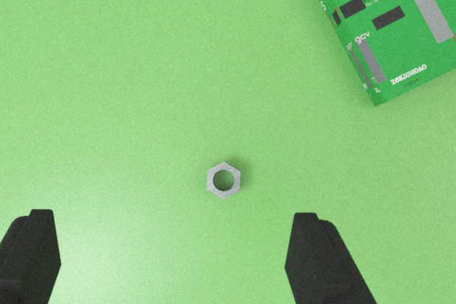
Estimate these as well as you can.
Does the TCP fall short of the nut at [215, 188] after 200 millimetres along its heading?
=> no
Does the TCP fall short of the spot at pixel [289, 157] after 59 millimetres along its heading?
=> yes
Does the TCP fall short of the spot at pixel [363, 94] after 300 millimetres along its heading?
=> no
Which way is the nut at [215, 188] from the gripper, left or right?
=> Looks like right.
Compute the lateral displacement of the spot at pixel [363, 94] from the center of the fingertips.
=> 10.8 centimetres to the right, roughly.
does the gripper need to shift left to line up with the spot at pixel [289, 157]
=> no
